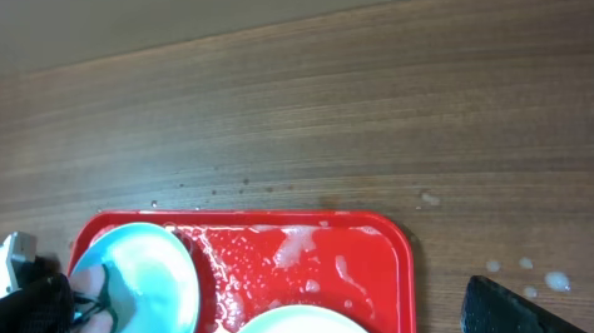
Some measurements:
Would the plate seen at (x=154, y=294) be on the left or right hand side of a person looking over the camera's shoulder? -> left
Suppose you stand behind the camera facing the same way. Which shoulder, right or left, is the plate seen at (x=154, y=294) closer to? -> left
